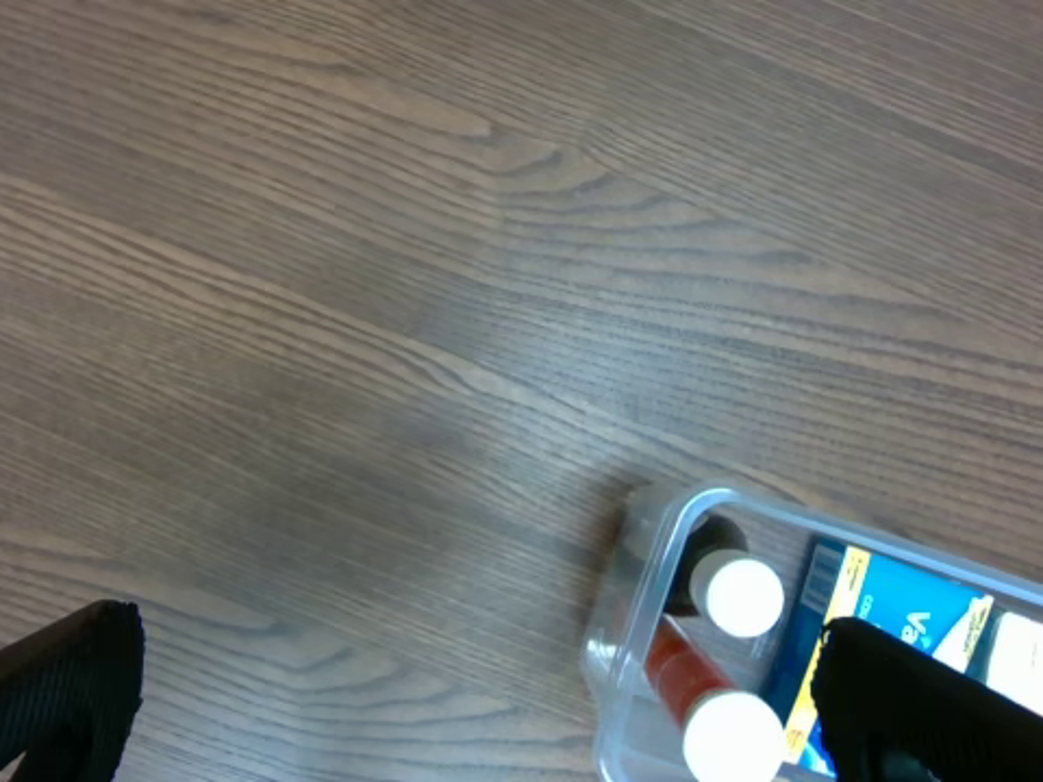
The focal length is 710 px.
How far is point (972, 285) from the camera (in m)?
0.387
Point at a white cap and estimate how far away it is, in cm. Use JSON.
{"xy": [731, 735], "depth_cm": 23.7}
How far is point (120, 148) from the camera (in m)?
0.359
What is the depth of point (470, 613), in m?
0.370
